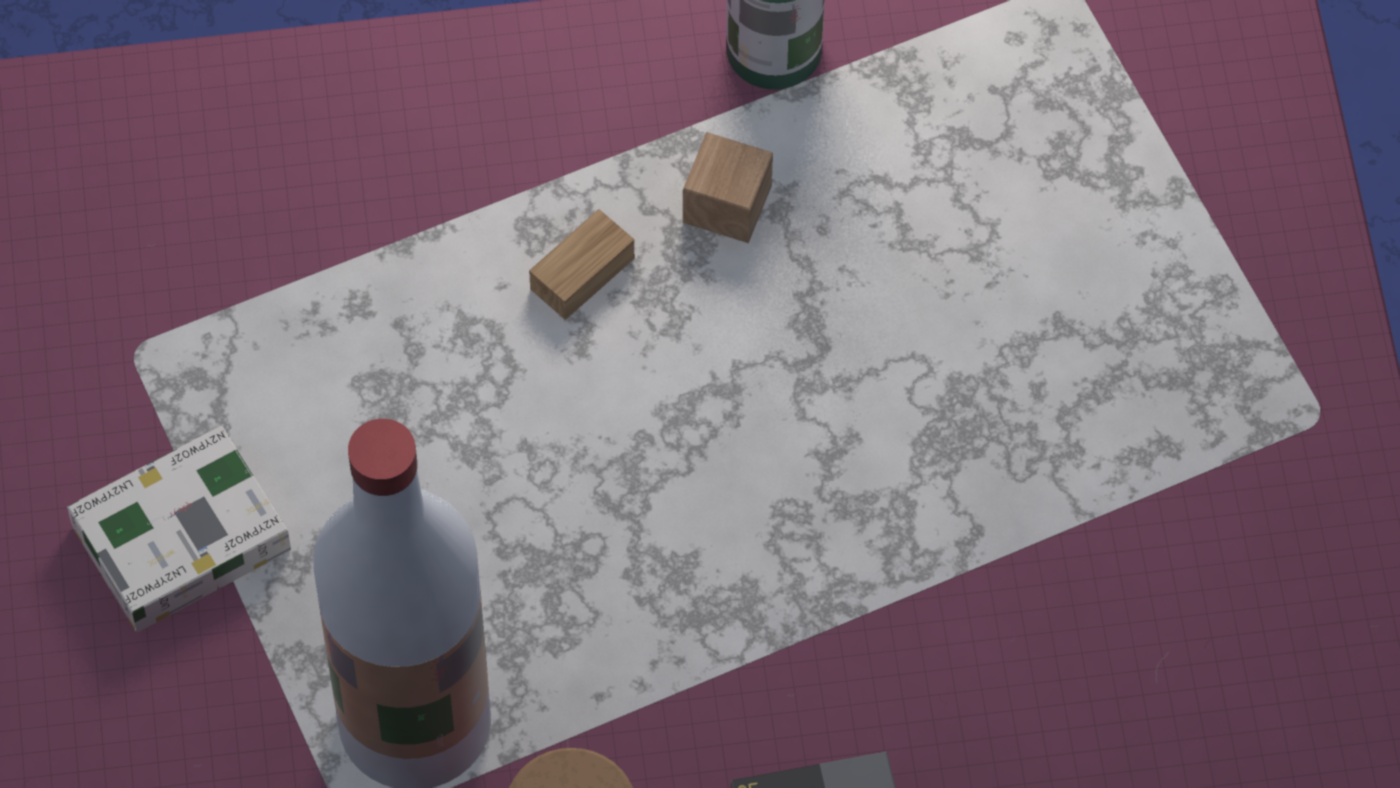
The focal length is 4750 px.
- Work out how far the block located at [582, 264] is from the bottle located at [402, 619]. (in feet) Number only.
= 1
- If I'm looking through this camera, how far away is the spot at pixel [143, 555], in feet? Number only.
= 8
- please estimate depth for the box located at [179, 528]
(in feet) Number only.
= 8
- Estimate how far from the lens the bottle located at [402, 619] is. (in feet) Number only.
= 7
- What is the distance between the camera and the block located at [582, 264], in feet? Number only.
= 8
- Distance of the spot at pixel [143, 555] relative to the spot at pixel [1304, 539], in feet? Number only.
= 2
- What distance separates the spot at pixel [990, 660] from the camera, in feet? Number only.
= 8
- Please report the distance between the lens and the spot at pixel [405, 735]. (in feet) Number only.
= 7
